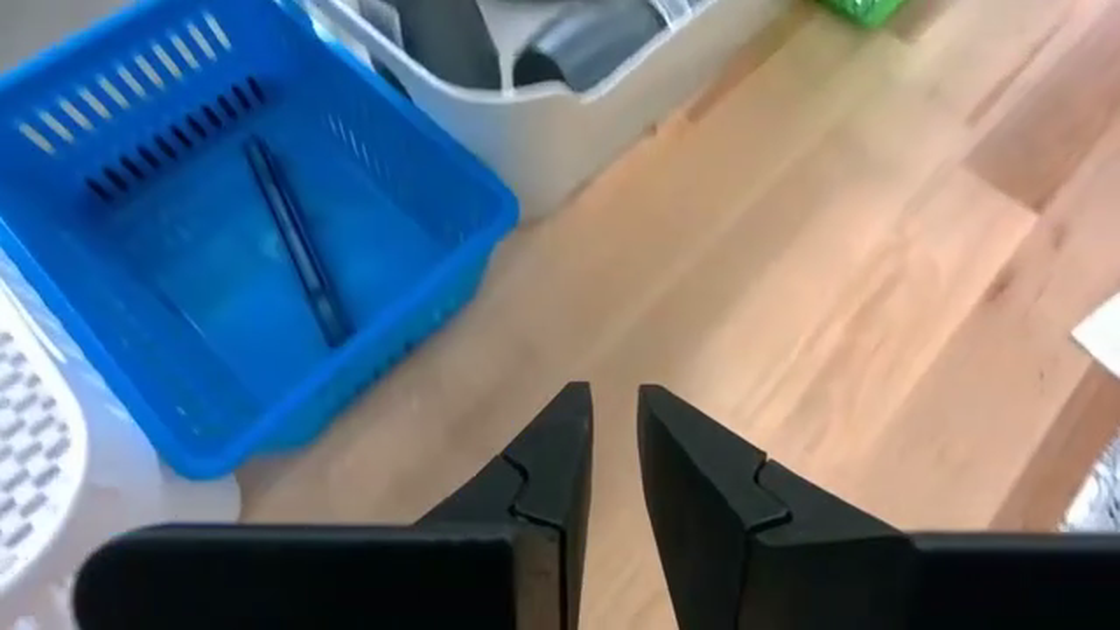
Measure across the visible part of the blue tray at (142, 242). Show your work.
Physical size ~ 11.1 cm
Opposite edges: (72, 333), (368, 71)
Size in the image = sqrt((368 - 72)**2 + (333 - 71)**2) = 395 px
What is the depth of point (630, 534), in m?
0.19
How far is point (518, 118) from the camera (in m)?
0.16
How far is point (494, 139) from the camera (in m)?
0.17
